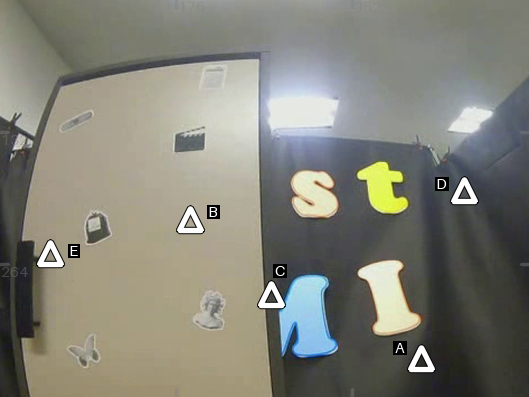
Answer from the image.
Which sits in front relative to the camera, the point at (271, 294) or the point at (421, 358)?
The point at (271, 294)
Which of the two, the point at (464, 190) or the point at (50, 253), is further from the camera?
The point at (464, 190)
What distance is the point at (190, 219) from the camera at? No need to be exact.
45cm
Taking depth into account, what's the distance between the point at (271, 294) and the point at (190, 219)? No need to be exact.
15cm
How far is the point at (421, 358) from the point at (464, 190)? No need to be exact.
68cm
